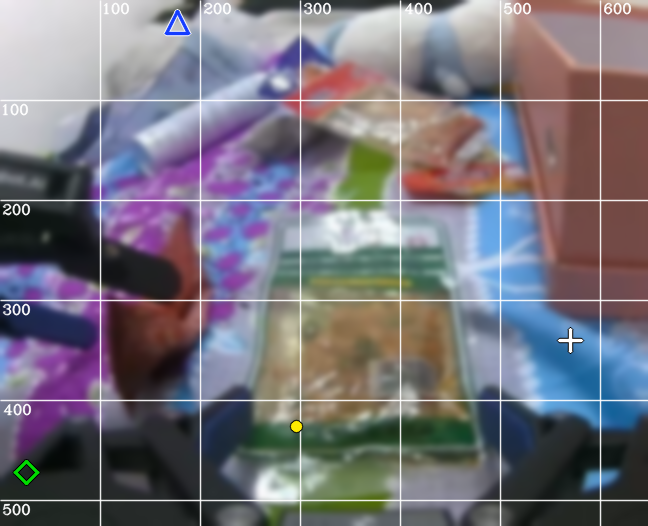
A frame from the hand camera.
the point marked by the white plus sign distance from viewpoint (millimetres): 155
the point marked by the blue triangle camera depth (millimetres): 1588
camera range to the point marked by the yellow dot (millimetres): 164
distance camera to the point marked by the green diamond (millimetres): 59
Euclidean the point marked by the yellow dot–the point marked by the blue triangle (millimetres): 1915
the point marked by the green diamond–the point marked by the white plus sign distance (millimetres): 185
